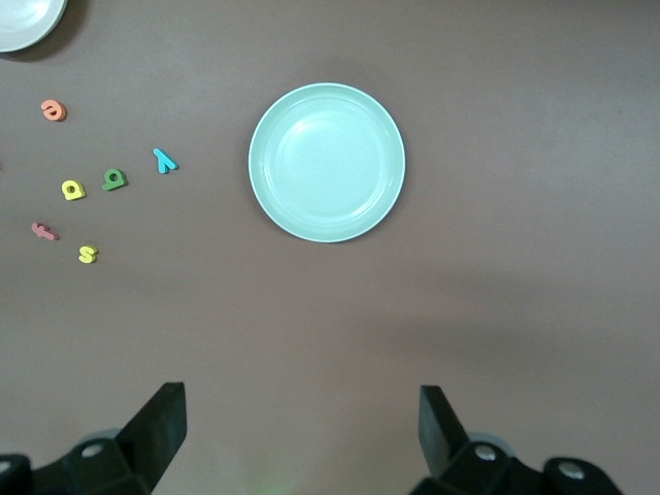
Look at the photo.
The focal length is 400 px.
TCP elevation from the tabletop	39.6 centimetres.
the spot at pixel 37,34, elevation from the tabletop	2.3 centimetres.
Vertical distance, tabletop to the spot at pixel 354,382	0.0 centimetres.
